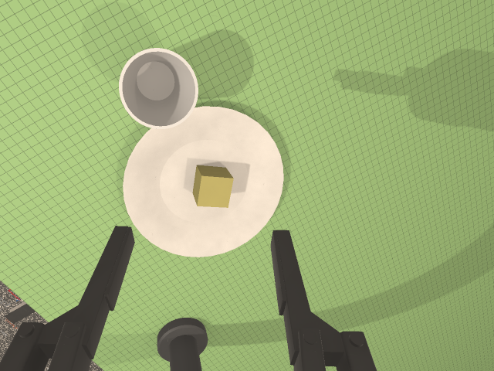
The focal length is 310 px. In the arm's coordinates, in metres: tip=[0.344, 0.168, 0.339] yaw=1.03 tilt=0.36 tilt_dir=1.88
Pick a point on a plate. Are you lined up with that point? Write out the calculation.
Plate: at (173, 180)
Spot straight below the gripper: (165, 119)
Gap right in the image ≈ 0.007 m
Gap up in the image ≈ -0.090 m
Image right, in the arm's axes = (cos(yaw), sin(yaw)) = (cos(1.03), sin(1.03)) = (0.515, 0.857)
Image up, in the arm's axes = (-sin(yaw), cos(yaw)) = (-0.857, 0.515)
Move = gap right * image right + gap up * image up = 0.007 * (0.515, 0.857) + (-0.090) * (-0.857, 0.515) = (0.081, -0.040) m
Target = tip + move = (0.344, 0.168) + (0.081, -0.040) = (0.425, 0.128) m
Distance to move = sqrt(0.081^2 + (-0.040)^2) = 0.090 m
Lined up (within 0.02 m)? 0.090 >= 0.02, so no
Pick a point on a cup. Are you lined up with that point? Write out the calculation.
Cup: at (158, 88)
Spot straight below the gripper: (165, 119)
Gap right in the image ≈ -0.006 m
Gap up in the image ≈ 0.036 m
Image right, in the arm's axes = (cos(yaw), sin(yaw)) = (cos(1.03), sin(1.03)) = (0.515, 0.857)
Image up, in the arm's axes = (-sin(yaw), cos(yaw)) = (-0.857, 0.515)
Move = gap right * image right + gap up * image up = -0.006 * (0.515, 0.857) + 0.036 * (-0.857, 0.515) = (-0.034, 0.013) m
Target = tip + move = (0.344, 0.168) + (-0.034, 0.013) = (0.310, 0.181) m
Distance to move = sqrt((-0.034)^2 + 0.013^2) = 0.036 m
Lined up (within 0.02 m)? 0.036 >= 0.02, so no
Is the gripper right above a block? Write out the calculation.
Block: at (212, 186)
Spot straight below the gripper: (165, 119)
Gap right in the image ≈ 0.056 m
Gap up in the image ≈ -0.085 m
Image right, in the arm's axes = (cos(yaw), sin(yaw)) = (cos(1.03), sin(1.03)) = (0.515, 0.857)
Image up, in the arm's axes = (-sin(yaw), cos(yaw)) = (-0.857, 0.515)
Move = gap right * image right + gap up * image up = 0.056 * (0.515, 0.857) + (-0.085) * (-0.857, 0.515) = (0.102, 0.004) m
Target = tip + move = (0.344, 0.168) + (0.102, 0.004) = (0.446, 0.172) m
Distance to move = sqrt(0.102^2 + 0.004^2) = 0.102 m
Lined up (within 0.02 m)? 0.102 >= 0.02, so no
